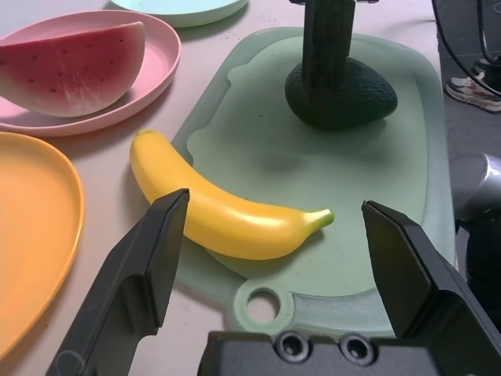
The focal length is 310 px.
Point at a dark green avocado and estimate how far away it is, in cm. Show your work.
Location: (364, 98)
Endpoints: (287, 101), (392, 87)
Size in pixels = √((392 − 287)² + (101 − 87)²) = 106 px
Physical size ≈ 8.5 cm
Depth = focal length × physical size ÷ size in pixels = 310 × 8.5 ÷ 106 = 24.9 cm
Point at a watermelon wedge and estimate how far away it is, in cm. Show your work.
Location: (68, 76)
Endpoints: (67, 35), (81, 115)
Size in pixels = √((81 − 67)² + (115 − 35)²) = 81 px
Physical size ≈ 6.4 cm
Depth = focal length × physical size ÷ size in pixels = 310 × 6.4 ÷ 81 = 24.5 cm
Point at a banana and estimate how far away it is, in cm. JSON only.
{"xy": [233, 226], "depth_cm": 17.7}
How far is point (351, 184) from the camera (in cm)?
23.0
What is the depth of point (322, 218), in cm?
19.2
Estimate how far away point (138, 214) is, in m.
0.225
